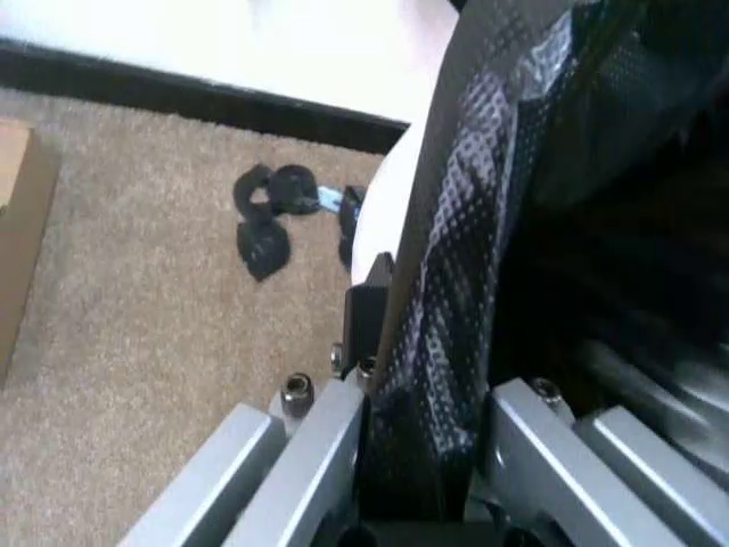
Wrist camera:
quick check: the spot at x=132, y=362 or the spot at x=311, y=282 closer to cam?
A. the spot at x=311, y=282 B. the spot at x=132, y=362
B
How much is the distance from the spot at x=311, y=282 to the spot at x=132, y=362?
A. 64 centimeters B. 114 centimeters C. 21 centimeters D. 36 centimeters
C
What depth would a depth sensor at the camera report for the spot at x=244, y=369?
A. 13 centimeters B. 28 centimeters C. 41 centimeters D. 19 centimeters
C
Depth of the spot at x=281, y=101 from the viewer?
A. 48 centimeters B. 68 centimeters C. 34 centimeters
A
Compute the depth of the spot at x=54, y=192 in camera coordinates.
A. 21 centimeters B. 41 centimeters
B
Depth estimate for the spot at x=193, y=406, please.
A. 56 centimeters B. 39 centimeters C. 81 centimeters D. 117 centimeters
B
